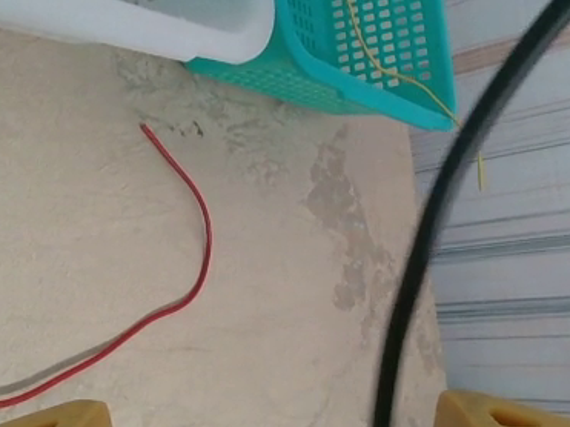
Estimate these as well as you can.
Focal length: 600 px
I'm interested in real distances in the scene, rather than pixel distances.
| Euclidean distance point (232, 217) to point (169, 392) | 12.5 cm. |
| sensor-to-point (72, 11) distance | 19.0 cm. |
| depth to point (232, 217) | 41.0 cm. |
| distance from camera to point (218, 263) | 39.1 cm. |
| lens-to-point (526, 3) distance | 68.7 cm. |
| closer to viewer point (169, 392) vs point (556, 295) | Point (169, 392). |
